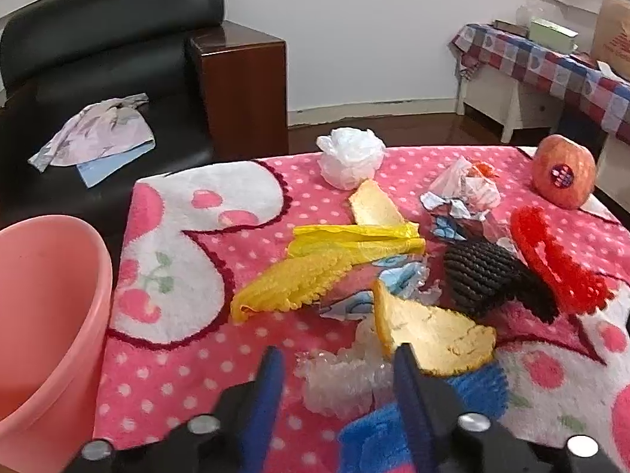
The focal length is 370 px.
Edge to edge, how wide is the white bag seen at <351, 157>, in inches?
2.3in.
Which of these two is further from the camera: the white bag seen at <351, 157>, the yellow fruit peel seen at <448, 343>?
The white bag.
Please determine how far apart the yellow fruit peel seen at <448, 343> and the white bag seen at <351, 157> are. Measure in inches.
7.3in.
